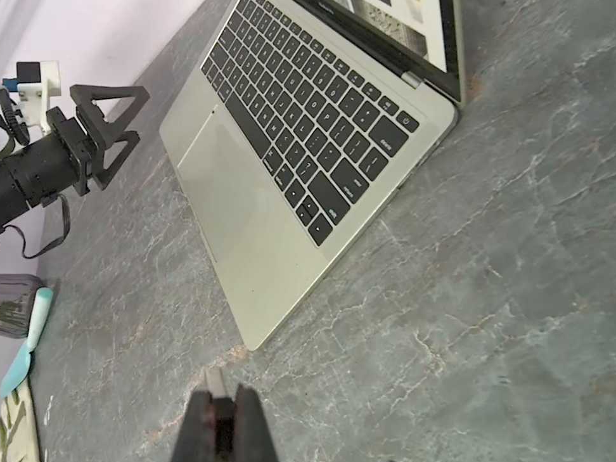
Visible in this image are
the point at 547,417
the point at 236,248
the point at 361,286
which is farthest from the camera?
the point at 236,248

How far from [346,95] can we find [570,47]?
127 millimetres

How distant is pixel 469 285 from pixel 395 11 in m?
0.15

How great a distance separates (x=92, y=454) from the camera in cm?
47.2

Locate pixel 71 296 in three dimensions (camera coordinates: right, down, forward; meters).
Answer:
(-0.361, 0.095, 0.605)

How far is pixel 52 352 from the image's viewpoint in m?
0.61

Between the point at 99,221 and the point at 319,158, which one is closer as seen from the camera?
the point at 319,158

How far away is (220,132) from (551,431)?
1.052 ft

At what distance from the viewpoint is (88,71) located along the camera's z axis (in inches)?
24.01

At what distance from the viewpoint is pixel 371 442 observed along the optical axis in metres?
0.27

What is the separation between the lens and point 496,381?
0.24m

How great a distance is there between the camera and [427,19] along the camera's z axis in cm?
23.5

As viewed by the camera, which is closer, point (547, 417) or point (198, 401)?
point (198, 401)

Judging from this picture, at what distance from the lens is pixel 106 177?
40.3cm

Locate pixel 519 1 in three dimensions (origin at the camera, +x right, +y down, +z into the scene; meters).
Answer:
(0.115, -0.122, 0.258)

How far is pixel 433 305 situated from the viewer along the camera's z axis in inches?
10.25

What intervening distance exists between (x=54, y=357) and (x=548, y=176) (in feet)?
2.12

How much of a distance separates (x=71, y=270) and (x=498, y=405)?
1.980 ft

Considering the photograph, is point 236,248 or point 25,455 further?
point 25,455

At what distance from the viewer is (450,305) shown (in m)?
0.26

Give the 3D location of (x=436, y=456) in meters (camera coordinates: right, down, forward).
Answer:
(0.060, 0.104, 0.249)

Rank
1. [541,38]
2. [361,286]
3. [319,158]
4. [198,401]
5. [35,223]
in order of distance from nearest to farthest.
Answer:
[198,401], [541,38], [361,286], [319,158], [35,223]

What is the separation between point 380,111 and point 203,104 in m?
0.23
